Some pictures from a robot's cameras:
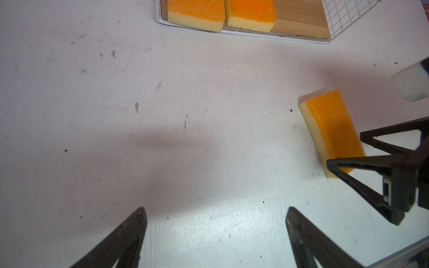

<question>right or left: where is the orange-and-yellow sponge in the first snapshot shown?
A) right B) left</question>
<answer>A</answer>
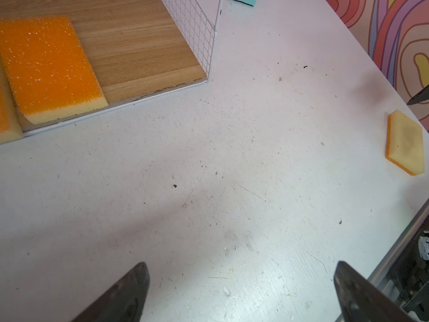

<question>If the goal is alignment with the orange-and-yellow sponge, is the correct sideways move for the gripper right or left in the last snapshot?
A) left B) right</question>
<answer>A</answer>
